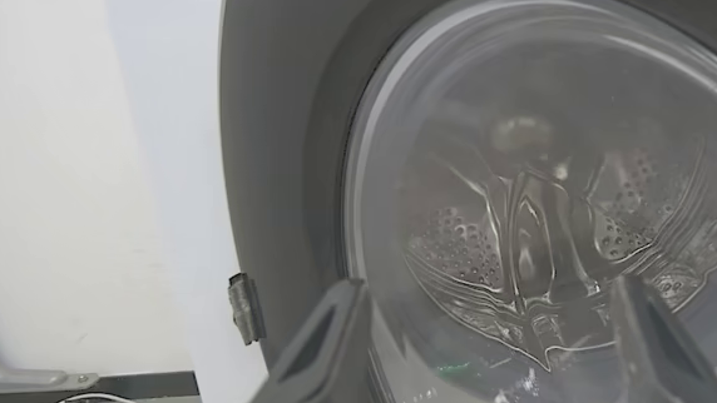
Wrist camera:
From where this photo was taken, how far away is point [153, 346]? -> 120.8 centimetres
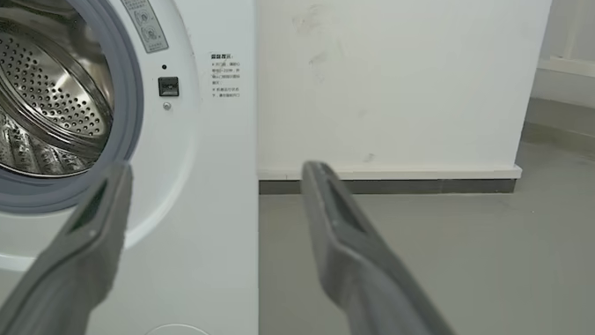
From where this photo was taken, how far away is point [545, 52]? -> 164.0 centimetres
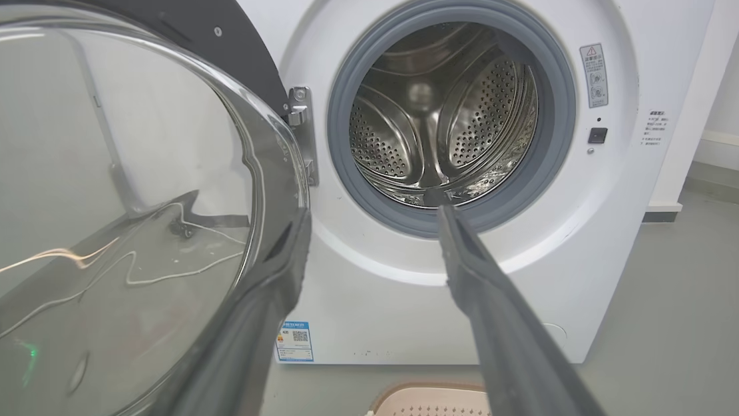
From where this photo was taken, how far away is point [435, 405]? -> 49.4 centimetres
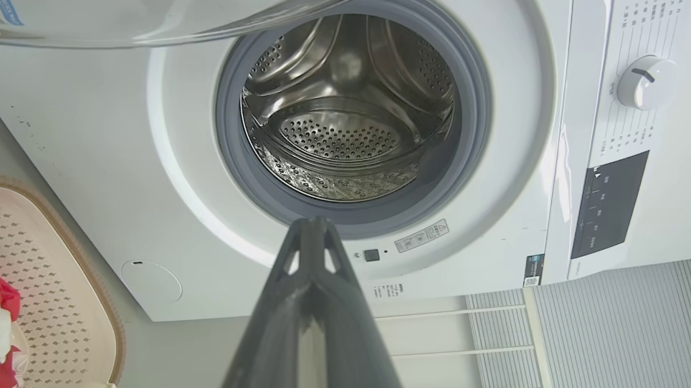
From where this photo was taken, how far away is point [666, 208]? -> 54.9 centimetres
